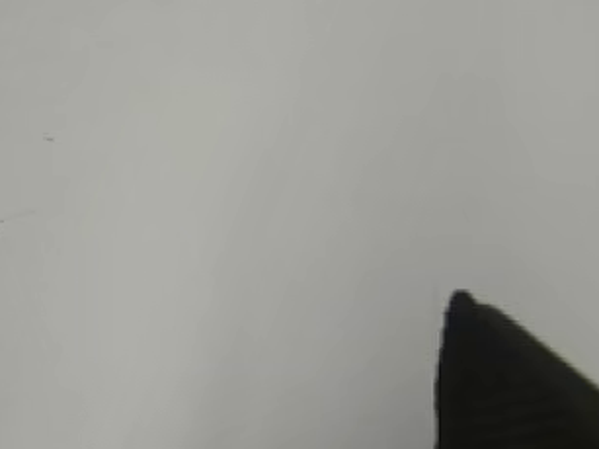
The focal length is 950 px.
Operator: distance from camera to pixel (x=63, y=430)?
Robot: 13.1in or so.
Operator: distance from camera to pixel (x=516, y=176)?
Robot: 15.6in or so.
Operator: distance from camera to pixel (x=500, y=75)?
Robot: 16.7in or so.
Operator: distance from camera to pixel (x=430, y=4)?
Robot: 17.5in or so.
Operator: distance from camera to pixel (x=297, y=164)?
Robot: 15.6in or so.
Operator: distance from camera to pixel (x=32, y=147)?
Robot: 15.5in or so.
